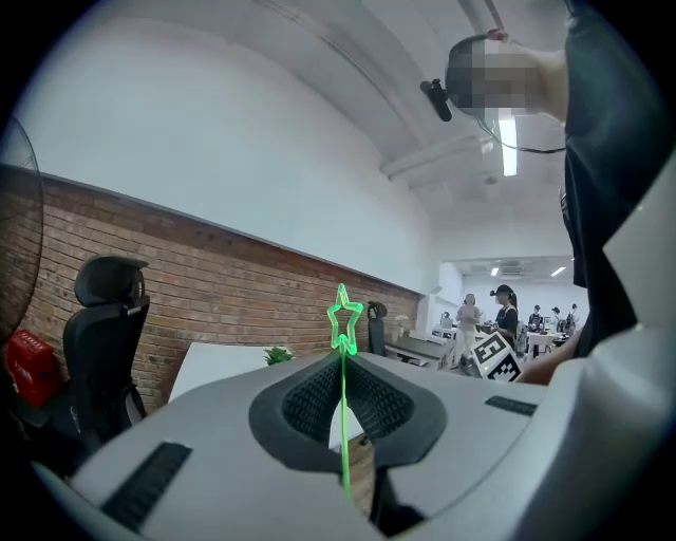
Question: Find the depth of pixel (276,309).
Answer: It's about 107.3 centimeters away.

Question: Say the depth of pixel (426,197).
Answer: Estimated at 263.3 centimeters.

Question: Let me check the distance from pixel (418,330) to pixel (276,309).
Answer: They're about 263.8 centimeters apart.

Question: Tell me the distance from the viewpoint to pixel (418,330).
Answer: The depth is 269.0 centimeters.

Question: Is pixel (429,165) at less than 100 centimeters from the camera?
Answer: No.

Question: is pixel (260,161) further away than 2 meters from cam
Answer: No.

